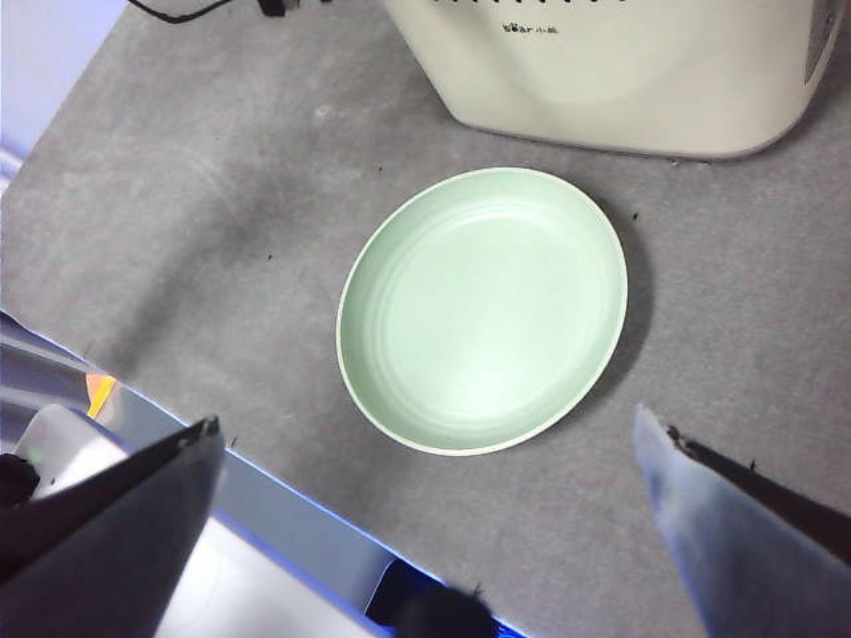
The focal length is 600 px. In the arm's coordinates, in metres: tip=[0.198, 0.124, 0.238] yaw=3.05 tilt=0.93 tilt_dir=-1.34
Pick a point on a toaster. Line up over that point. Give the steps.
Toaster: pixel (689, 79)
Spot straight below the gripper: (599, 553)
Error right in the picture ≈ 0.085 m
Error up in the picture ≈ 0.211 m
Picture right, in the arm's axes = (cos(yaw), sin(yaw)) = (cos(3.05), sin(3.05)) = (-0.996, 0.091)
Picture up, in the arm's axes = (-sin(yaw), cos(yaw)) = (-0.091, -0.996)
Move = error right · picture right + error up · picture up = 0.085 · (-0.996, 0.091) + 0.211 · (-0.091, -0.996) = (-0.104, -0.202) m
New position = tip + move = (0.198, 0.124) + (-0.104, -0.202) = (0.094, -0.078) m
Length of the move = √((-0.104)² + (-0.202)²) = 0.227 m
Lined up already (within 0.02 m)? 0.227 ≥ 0.02, so no
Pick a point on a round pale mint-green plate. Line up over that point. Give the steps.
Round pale mint-green plate: pixel (483, 305)
Spot straight below the gripper: (599, 553)
Error right in the picture ≈ -0.055 m
Error up in the picture ≈ 0.155 m
Picture right, in the arm's axes = (cos(yaw), sin(yaw)) = (cos(3.05), sin(3.05)) = (-0.996, 0.091)
Picture up, in the arm's axes = (-sin(yaw), cos(yaw)) = (-0.091, -0.996)
Move = error right · picture right + error up · picture up = -0.055 · (-0.996, 0.091) + 0.155 · (-0.091, -0.996) = (0.041, -0.159) m
New position = tip + move = (0.198, 0.124) + (0.041, -0.159) = (0.239, -0.035) m
Length of the move = √(0.041² + (-0.159)²) = 0.164 m
Lined up already (within 0.02 m)? 0.164 ≥ 0.02, so no
